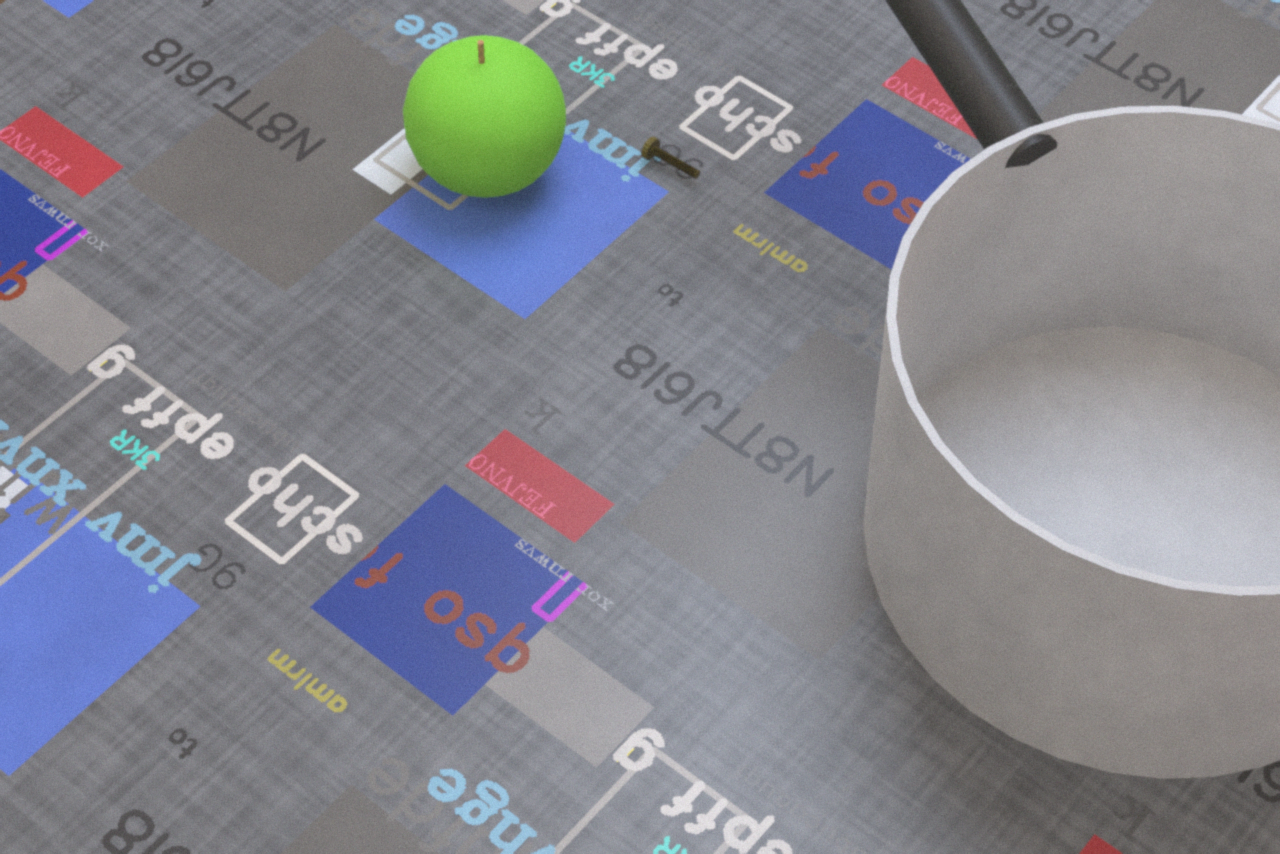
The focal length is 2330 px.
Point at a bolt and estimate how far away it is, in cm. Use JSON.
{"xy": [656, 151], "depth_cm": 93.3}
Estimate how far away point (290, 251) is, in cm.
90.6
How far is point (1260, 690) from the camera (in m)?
0.726
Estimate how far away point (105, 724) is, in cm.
77.8
